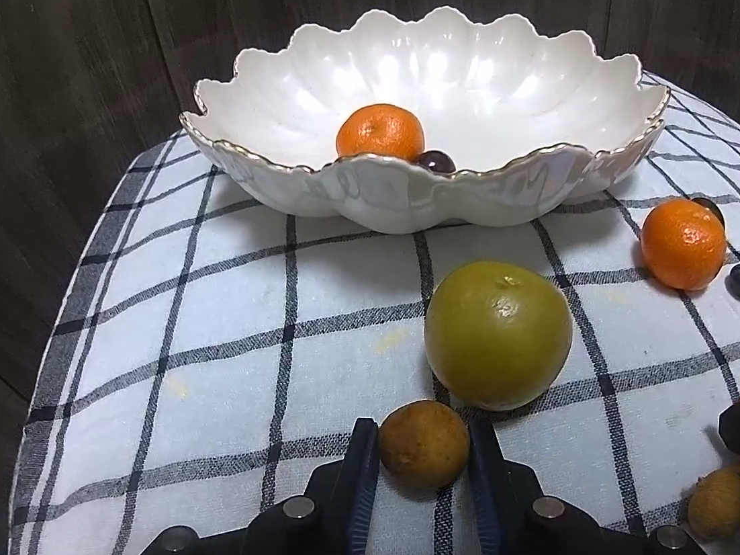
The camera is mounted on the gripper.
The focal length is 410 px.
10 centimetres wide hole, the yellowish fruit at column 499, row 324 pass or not Yes.
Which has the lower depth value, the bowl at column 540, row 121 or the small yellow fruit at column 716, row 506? The nearer one is the small yellow fruit.
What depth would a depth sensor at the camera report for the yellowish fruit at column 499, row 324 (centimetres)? 11.3 centimetres or so.
